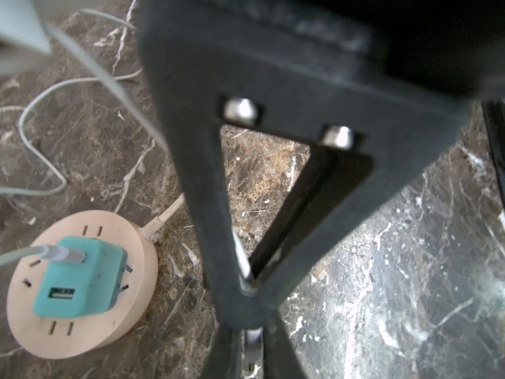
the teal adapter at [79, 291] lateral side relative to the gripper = Left
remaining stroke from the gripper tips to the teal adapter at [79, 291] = 2.0cm
